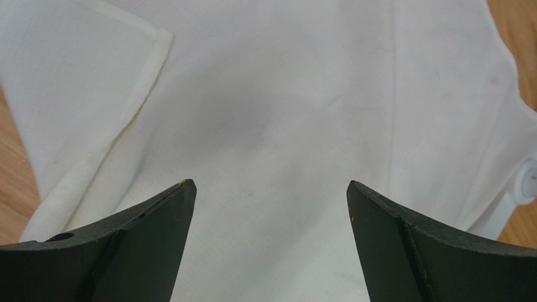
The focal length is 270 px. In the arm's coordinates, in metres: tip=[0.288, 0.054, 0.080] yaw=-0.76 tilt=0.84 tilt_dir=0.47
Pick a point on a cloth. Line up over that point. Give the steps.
Cloth: pixel (314, 94)
Spot straight below the gripper: (237, 167)
Offset right in the picture ≈ 0.067 m
Offset up in the picture ≈ 0.061 m
Picture right, in the arm's axes = (cos(yaw), sin(yaw)) = (cos(-0.76), sin(-0.76)) = (0.725, -0.689)
Picture up, in the arm's axes = (-sin(yaw), cos(yaw)) = (0.689, 0.725)
Move = offset right × picture right + offset up × picture up = 0.067 × (0.725, -0.689) + 0.061 × (0.689, 0.725) = (0.091, -0.002) m
Target = tip + move = (0.288, 0.054) + (0.091, -0.002) = (0.379, 0.052) m
Distance to move = √(0.091² + (-0.002)²) = 0.091 m
Lined up before moving (within 0.02 m)? 0.091 ≥ 0.02, so no
